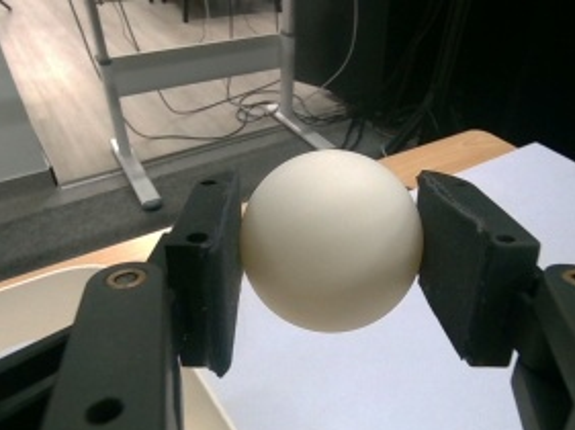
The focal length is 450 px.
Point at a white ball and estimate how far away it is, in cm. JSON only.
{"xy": [332, 222], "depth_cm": 10.2}
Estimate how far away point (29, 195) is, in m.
1.650
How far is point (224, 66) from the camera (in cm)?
187.5
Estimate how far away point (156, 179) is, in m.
1.782
